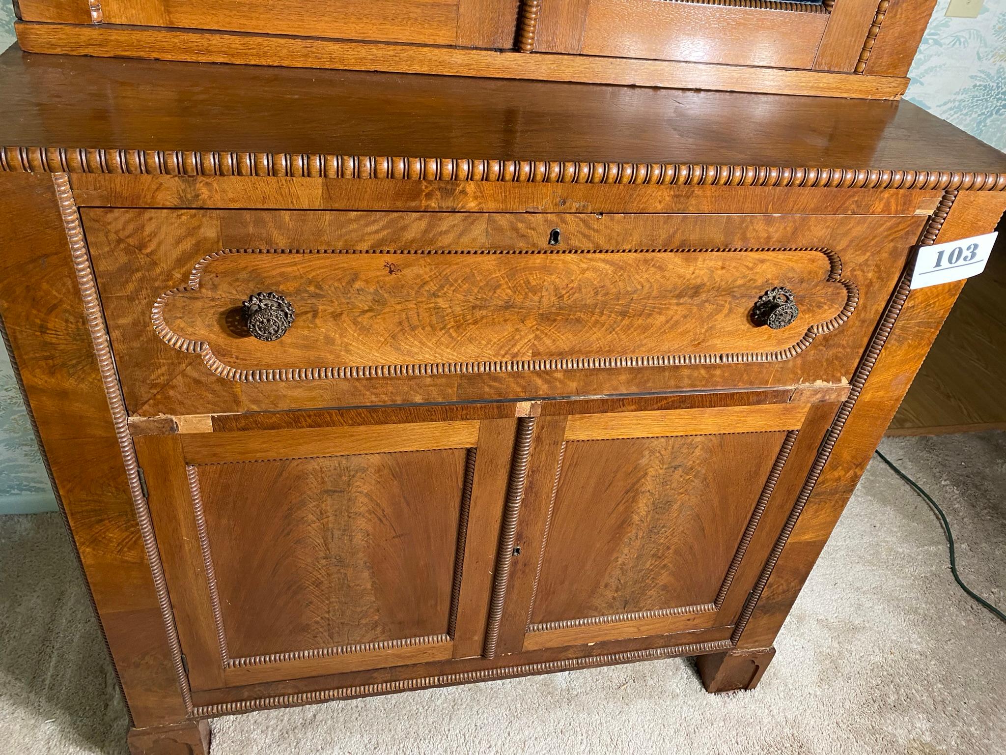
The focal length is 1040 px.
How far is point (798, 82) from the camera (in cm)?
129.2
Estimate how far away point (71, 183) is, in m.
0.96
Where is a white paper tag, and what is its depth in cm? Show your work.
Pixel: (952, 261)
Endpoints: (911, 276), (995, 242)
Size in pixels = √((995 - 911)² + (276 - 242)²) = 91 px
Real size ≈ 10.2 cm
Depth = focal length × real size / size in pixels = 1040 × 10.2 / 91 = 116.6 cm
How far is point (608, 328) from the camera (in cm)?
116.2
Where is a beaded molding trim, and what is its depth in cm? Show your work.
Pixel: (492, 363)
Endpoints: (160, 333), (844, 323)
Size in pixels = √((844 - 160)² + (333 - 323)²) = 684 px
Real size ≈ 75.8 cm
Depth = focal length × real size / size in pixels = 1040 × 75.8 / 684 = 115.3 cm
